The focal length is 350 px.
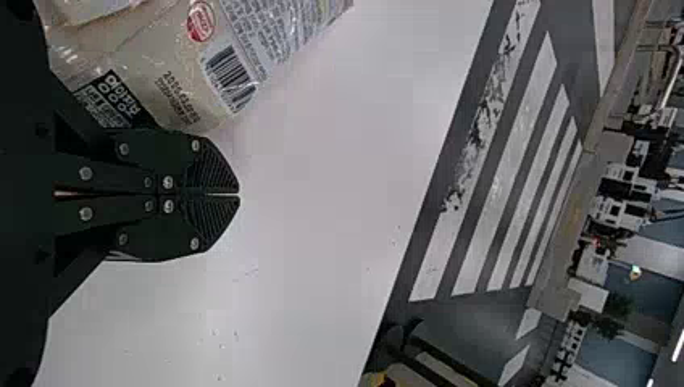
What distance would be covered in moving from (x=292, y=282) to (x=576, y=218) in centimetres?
708.2

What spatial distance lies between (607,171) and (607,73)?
3104mm

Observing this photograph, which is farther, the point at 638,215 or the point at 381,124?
the point at 638,215

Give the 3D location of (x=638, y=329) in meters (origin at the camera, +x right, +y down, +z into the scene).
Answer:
(8.283, 3.935, 9.907)

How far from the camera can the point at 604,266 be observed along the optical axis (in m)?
7.45

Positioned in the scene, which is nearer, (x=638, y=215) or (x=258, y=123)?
(x=258, y=123)

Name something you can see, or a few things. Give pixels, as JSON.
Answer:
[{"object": "barcode", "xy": [229, 76]}]

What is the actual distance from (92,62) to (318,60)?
13.8cm

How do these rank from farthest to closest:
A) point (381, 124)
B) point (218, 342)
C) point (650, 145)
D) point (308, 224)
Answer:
point (650, 145)
point (381, 124)
point (308, 224)
point (218, 342)

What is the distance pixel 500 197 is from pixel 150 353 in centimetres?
318.9

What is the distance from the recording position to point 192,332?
0.775 ft

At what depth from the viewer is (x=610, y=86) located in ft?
17.36

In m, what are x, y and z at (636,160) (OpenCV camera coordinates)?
(5.854, -0.640, 7.034)

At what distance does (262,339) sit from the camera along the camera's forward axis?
11.29 inches

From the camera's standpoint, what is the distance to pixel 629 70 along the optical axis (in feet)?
18.21

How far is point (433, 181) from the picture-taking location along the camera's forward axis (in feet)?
6.69

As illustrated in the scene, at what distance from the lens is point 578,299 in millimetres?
6601

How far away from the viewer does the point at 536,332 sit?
737.5 cm
